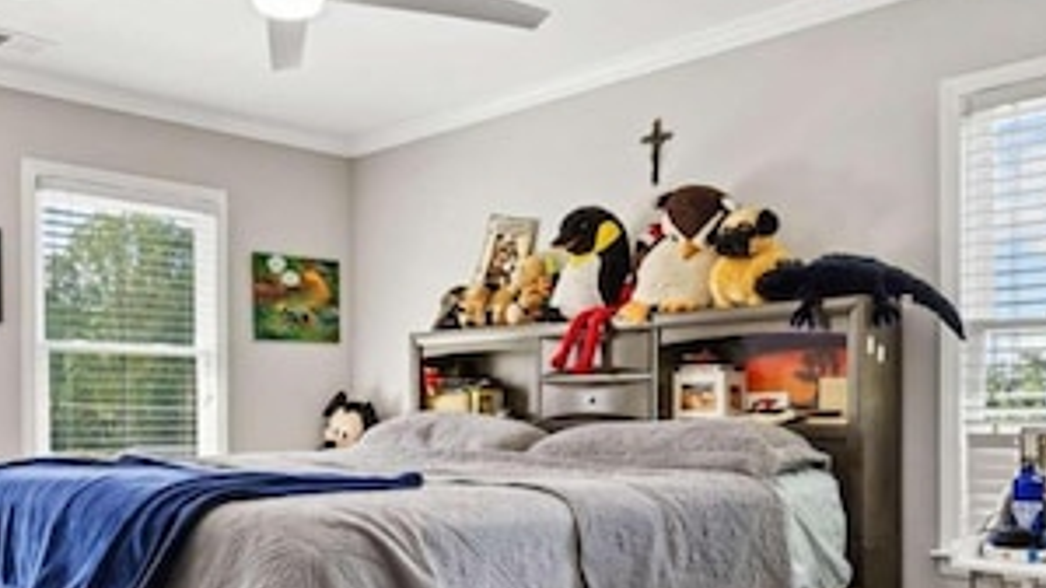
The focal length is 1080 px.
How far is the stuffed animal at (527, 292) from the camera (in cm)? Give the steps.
Endpoints: (535, 252), (535, 322)
Physical size ≈ 29.0 cm
Size in pixels = 322 - 252 = 70 px
Depth = focal length × physical size / size in pixels = 1080 × 29.0 / 70 = 447.4 cm
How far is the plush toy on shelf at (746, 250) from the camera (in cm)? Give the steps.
Endpoints: (746, 205), (746, 307)
Physical size ≈ 33.9 cm
Size in pixels = 307 - 205 = 102 px
Depth = focal length × physical size / size in pixels = 1080 × 33.9 / 102 = 358.9 cm
